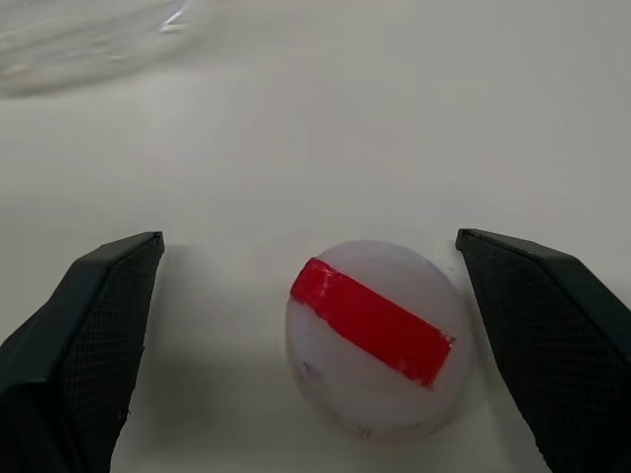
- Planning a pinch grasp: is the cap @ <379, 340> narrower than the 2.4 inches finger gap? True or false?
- True.
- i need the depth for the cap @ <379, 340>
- 3.2 inches from the camera.
